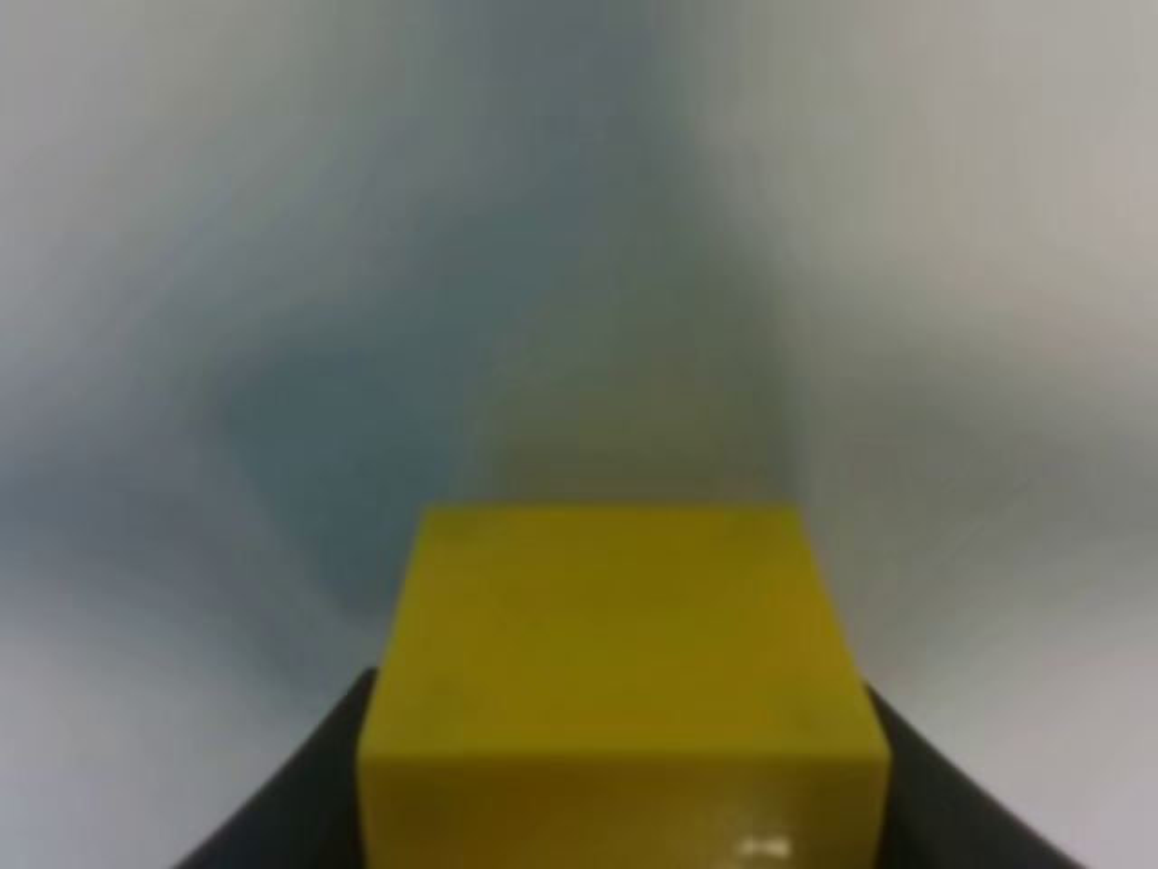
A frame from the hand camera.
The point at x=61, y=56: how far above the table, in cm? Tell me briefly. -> It's 0.0 centimetres up.
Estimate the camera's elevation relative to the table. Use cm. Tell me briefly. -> The camera is at 11.1 centimetres.
